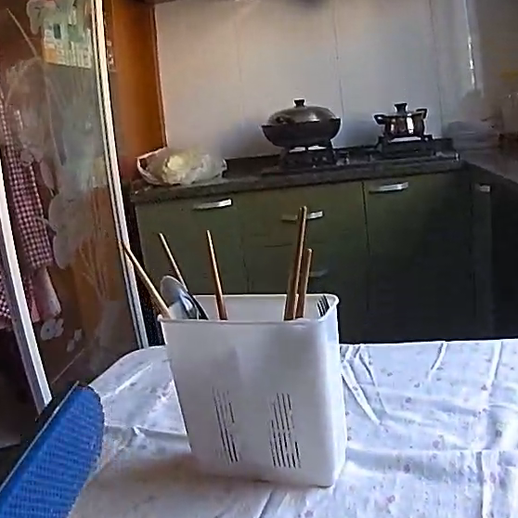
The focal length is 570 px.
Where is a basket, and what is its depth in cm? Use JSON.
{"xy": [257, 382], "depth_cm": 44.0}
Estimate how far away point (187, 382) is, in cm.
46.0
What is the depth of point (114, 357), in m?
1.841
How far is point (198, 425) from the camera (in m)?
0.470
